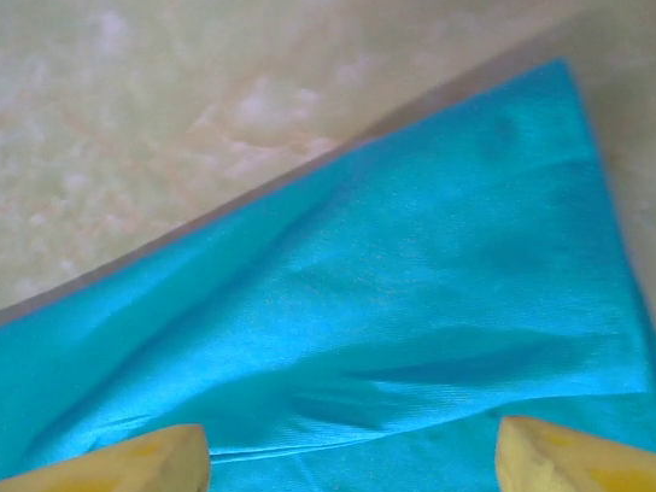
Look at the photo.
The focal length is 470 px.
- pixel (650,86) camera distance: 15 centimetres.
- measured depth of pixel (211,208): 23 centimetres.
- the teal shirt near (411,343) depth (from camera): 18 centimetres.
